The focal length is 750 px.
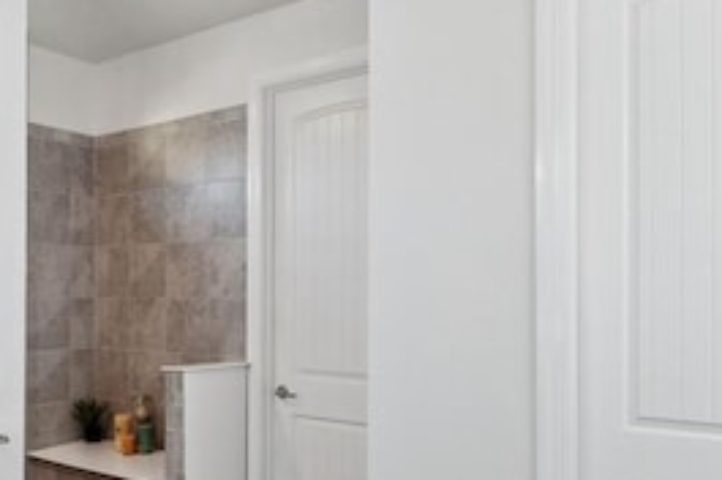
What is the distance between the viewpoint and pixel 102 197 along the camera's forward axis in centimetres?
404

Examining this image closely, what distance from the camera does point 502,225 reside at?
2.27 metres

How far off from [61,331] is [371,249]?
2106 millimetres

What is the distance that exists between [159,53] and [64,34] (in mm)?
504

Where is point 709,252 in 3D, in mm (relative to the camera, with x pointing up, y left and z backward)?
(-41, -859, -2089)

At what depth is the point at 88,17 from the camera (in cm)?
342

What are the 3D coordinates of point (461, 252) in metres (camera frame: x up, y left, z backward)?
(-0.04, -0.28, -2.34)

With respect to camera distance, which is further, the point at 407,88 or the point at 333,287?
the point at 333,287

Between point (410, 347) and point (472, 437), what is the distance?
33cm

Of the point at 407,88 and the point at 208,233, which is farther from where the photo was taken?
the point at 208,233

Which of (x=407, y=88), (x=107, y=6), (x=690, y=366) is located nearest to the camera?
(x=690, y=366)

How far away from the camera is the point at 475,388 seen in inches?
90.0

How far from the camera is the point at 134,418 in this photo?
3.61 metres

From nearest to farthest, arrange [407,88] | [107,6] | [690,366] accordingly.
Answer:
[690,366] → [407,88] → [107,6]

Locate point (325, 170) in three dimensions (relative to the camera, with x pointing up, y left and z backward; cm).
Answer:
(30, 18, -338)

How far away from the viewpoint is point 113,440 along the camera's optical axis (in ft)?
12.4

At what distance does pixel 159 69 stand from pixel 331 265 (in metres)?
1.49

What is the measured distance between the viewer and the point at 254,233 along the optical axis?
346 cm

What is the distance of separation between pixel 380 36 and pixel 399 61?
0.38ft

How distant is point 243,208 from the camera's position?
3.53 metres

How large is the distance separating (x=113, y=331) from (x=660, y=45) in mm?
2903

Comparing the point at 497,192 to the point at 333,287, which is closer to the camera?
the point at 497,192

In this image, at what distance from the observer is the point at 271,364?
3429mm
